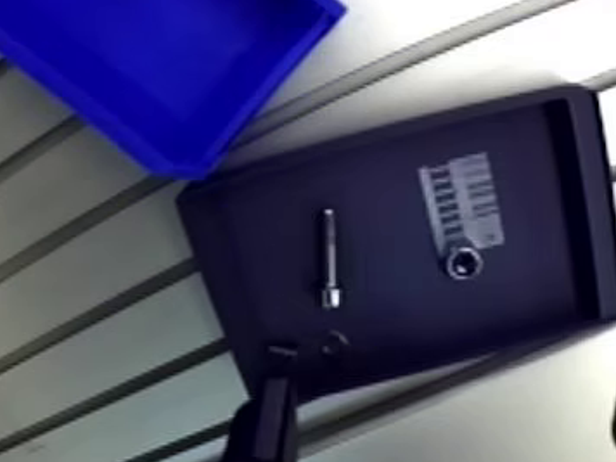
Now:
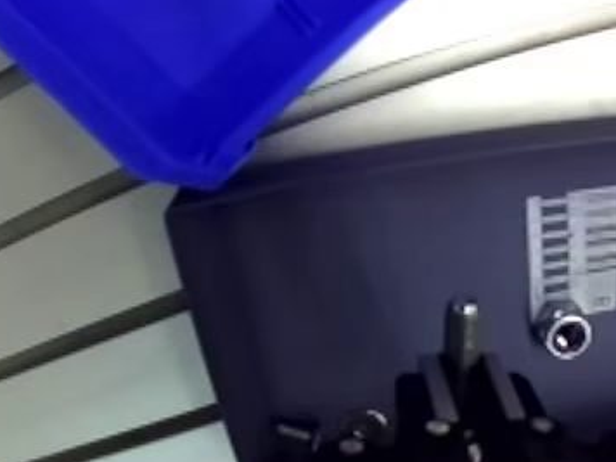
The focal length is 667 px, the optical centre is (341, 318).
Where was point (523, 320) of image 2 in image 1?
[432, 256]
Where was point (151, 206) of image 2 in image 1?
[168, 198]
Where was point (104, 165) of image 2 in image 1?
[139, 174]
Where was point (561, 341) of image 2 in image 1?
[461, 269]
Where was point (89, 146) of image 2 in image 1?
[125, 160]
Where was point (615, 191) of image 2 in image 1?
[484, 155]
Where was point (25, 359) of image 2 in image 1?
[92, 317]
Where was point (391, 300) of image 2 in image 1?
[335, 249]
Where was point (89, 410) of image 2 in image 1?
[138, 350]
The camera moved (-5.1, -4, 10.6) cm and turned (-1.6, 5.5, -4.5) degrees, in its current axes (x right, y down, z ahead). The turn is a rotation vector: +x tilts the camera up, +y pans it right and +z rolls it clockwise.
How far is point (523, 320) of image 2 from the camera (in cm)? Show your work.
Match in image 1: (432, 256)
Lens distortion: small
Corrected for the turn = (432, 256) rotated by (1.6, -5.5, 4.5) degrees = (373, 243)
Disparity in x = 373 - 523 = -150 px
Pixels from centre = 373 - 341 = 32 px
Depth = (focal length * move right - pixels from centre * move ahead) / disparity = (667 * (-5.1) - 32 * 10.6) / (-150) = (-3401.7 - 339.2) / (-150) = -3740.9 / (-150) = 24.9 cm
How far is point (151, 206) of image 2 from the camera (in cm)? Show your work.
Match in image 1: (168, 198)
Lens distortion: too large to triangulate
Depth by eye: about 22.2 cm
